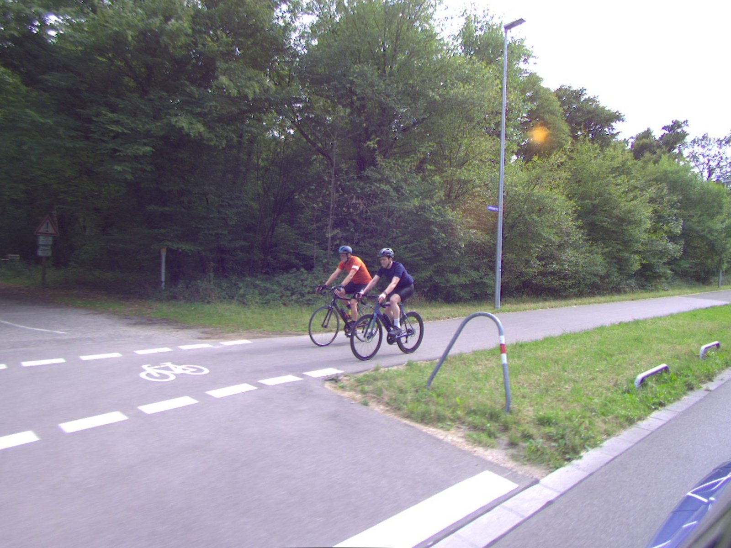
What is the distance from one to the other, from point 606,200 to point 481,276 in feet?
40.8

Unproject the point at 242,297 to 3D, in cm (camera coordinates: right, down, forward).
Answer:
(-344, 63, 1250)

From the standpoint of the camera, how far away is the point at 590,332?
1034 centimetres

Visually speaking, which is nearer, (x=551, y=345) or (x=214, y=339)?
(x=214, y=339)

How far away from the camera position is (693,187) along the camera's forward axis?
38.3m

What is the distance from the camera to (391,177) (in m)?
15.1

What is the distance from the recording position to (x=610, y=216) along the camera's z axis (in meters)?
22.8

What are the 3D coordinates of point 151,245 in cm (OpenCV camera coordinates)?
(-646, -82, 1331)

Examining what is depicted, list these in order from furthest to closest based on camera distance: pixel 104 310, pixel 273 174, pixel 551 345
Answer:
pixel 273 174
pixel 104 310
pixel 551 345

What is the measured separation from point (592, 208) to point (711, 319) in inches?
492

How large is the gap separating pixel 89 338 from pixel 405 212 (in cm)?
984

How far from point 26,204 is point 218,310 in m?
33.3

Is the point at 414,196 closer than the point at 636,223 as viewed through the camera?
Yes

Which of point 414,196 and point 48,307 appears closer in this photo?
point 48,307

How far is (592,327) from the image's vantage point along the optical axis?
11.0 meters

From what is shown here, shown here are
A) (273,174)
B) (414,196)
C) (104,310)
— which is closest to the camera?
(104,310)

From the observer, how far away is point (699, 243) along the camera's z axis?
39.5 meters

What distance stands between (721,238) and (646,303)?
922 inches

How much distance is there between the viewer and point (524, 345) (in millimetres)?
8347

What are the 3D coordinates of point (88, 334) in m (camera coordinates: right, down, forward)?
(-4.94, 1.04, 7.80)

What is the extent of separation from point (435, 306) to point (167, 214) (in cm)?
981

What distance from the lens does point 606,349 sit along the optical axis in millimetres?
8491

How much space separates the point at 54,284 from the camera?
1697cm
